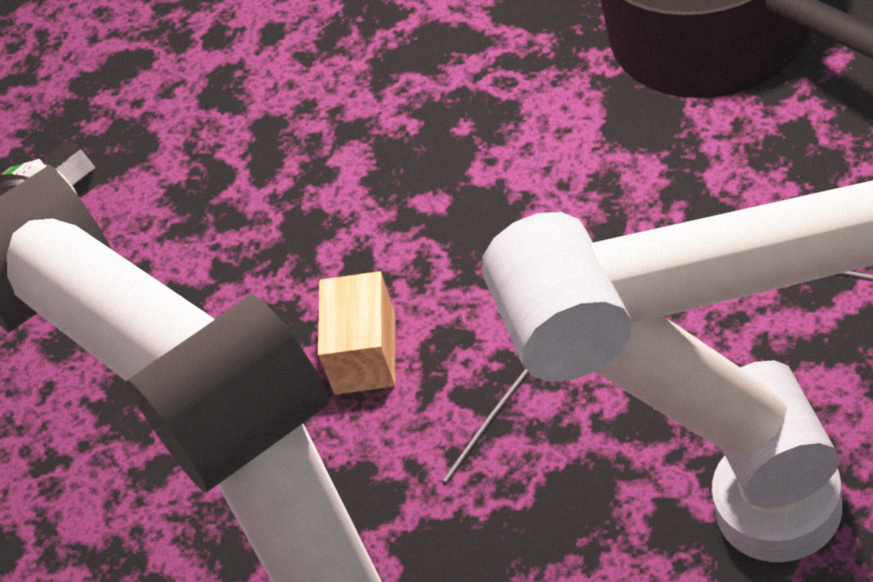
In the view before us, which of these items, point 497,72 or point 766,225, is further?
point 497,72

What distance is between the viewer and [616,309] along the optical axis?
1.09 metres

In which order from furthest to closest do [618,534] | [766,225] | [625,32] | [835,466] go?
[625,32] → [618,534] → [835,466] → [766,225]

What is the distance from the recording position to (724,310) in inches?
57.83

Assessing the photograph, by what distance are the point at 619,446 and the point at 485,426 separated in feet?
0.32

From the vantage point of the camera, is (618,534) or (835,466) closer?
(835,466)

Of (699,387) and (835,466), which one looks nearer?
(699,387)

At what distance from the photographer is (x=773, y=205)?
117.0cm

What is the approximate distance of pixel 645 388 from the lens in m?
1.17

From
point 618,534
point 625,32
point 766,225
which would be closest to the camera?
point 766,225

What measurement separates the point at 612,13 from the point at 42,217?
2.055 feet

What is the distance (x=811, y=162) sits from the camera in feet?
5.05

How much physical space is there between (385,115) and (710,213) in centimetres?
29.3

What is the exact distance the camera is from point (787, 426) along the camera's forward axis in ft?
4.11

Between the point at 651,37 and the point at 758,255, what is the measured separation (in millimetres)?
455

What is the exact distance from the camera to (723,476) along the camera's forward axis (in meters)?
1.34

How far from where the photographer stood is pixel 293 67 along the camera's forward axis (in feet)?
5.62

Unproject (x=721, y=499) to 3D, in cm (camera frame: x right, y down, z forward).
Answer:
(18.7, 13.7, 133.2)

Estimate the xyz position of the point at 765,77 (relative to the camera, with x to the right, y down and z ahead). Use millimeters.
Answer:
(259, -168, 1594)

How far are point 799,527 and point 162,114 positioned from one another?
684 mm

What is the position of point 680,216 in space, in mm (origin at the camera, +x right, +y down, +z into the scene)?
(185, -56, 1530)

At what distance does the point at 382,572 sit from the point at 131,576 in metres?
0.18

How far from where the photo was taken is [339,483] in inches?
56.75
